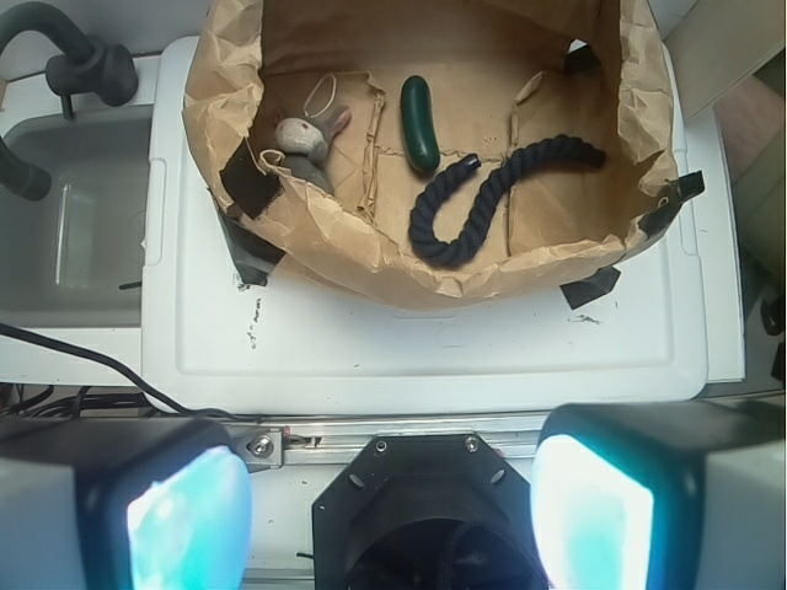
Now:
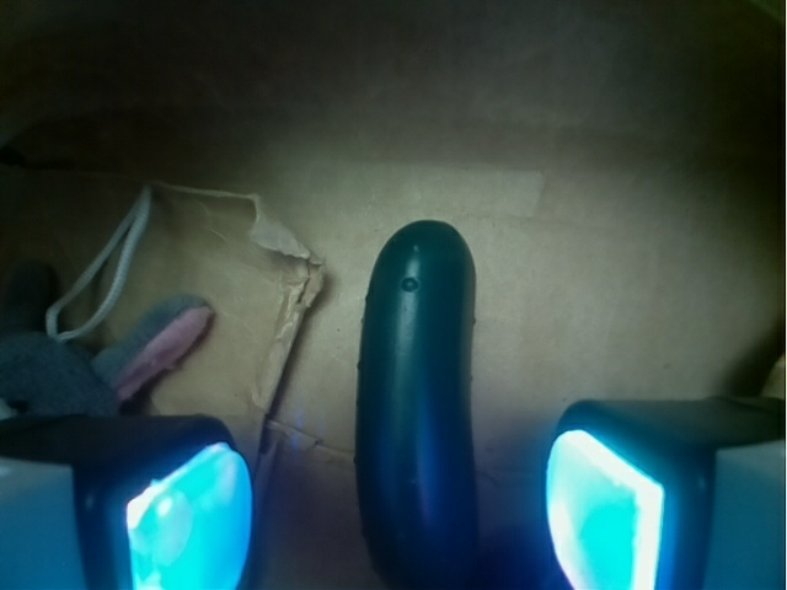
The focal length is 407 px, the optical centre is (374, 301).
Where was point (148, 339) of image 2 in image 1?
[337, 117]
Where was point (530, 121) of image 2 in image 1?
[440, 46]
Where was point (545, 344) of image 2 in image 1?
[453, 112]
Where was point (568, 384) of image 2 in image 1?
[461, 123]
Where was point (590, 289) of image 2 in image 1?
[464, 95]
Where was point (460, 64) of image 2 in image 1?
[419, 31]
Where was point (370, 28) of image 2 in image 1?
[393, 23]
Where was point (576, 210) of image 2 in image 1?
[457, 72]
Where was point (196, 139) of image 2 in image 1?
[337, 60]
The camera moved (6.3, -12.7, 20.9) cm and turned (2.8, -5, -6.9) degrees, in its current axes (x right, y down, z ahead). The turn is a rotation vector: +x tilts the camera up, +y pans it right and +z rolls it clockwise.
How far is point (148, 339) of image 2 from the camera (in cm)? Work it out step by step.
Match in image 1: (337, 117)
Lens distortion: small
Corrected for the turn = (337, 117) rotated by (-2.8, 5, 6.9) degrees = (394, 140)
Shift in x = 394 − 148 = 246 px
Pixels from centre = 394 − 374 = 20 px
Depth = (focal length × move right − pixels from centre × move ahead) / shift = (407 × 6.3 − 20 × 20.9) / 246 = (2564.1 − 418) / 246 = 2146.1 / 246 = 8.7 cm
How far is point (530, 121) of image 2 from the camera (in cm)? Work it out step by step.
Match in image 1: (440, 46)
Lens distortion: too large to triangulate
Estimated depth ≈ 8.7 cm
